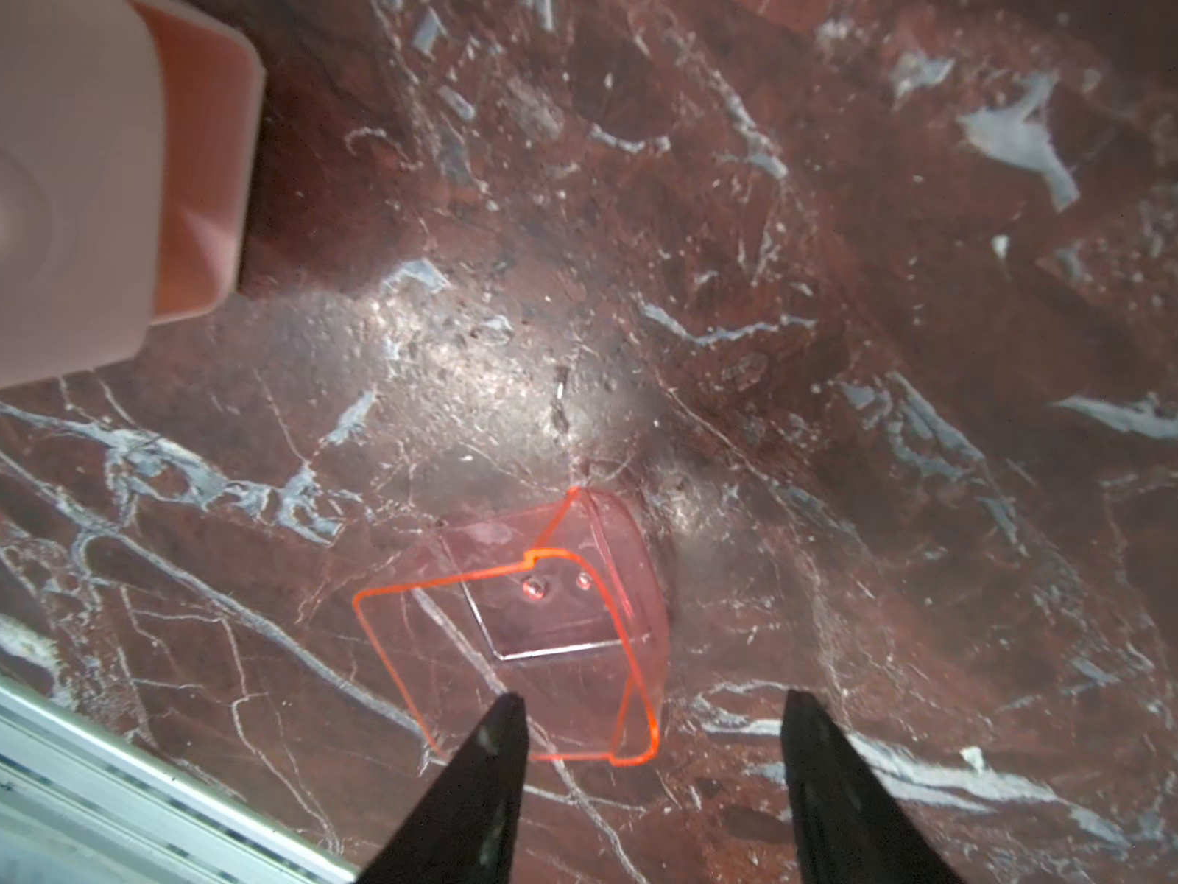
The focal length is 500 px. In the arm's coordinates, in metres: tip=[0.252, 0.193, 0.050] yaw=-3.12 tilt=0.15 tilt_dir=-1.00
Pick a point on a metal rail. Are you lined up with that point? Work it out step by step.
Metal rail: at (111, 773)
Going straight down, the gripper lands at: (667, 582)
Offset right in the picture ≈ -0.220 m
Offset up in the picture ≈ -0.106 m
Picture right, in the arm's axes = (cos(yaw), sin(yaw)) = (cos(-3.12), sin(-3.12)) = (-1.000, -0.022)
Picture up, in the arm's axes = (-sin(yaw), cos(yaw)) = (0.022, -1.000)
Move = offset right × picture right + offset up × picture up = -0.220 × (-1.000, -0.022) + (-0.106) × (0.022, -1.000) = (0.218, 0.111) m
New position = tip + move = (0.252, 0.193) + (0.218, 0.111) = (0.470, 0.304) m
Length of the move = √(0.218² + 0.111²) = 0.245 m
Lined up (within 0.02 m)? 0.245 ≥ 0.02, so no
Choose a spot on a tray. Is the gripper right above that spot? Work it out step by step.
Tray: at (522, 627)
Going straight down, the gripper lands at: (667, 582)
Offset right in the picture ≈ -0.042 m
Offset up in the picture ≈ -0.019 m
Picture right, in the arm's axes = (cos(yaw), sin(yaw)) = (cos(-3.12), sin(-3.12)) = (-1.000, -0.022)
Picture up, in the arm's axes = (-sin(yaw), cos(yaw)) = (0.022, -1.000)
Move = offset right × picture right + offset up × picture up = -0.042 × (-1.000, -0.022) + (-0.019) × (0.022, -1.000) = (0.042, 0.020) m
New position = tip + move = (0.252, 0.193) + (0.042, 0.020) = (0.294, 0.213) m
Length of the move = √(0.042² + 0.020²) = 0.047 m
Lined up (within 0.02 m)? 0.047 ≥ 0.02, so no
